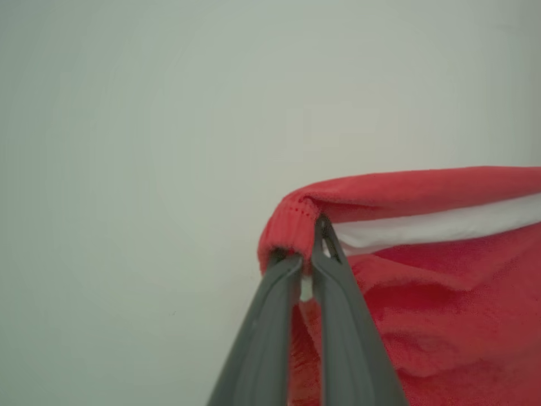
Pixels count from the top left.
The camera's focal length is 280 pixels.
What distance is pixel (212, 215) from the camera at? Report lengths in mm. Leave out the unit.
251
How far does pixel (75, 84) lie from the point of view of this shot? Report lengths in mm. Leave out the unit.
270
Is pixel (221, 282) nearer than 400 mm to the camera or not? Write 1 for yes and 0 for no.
1
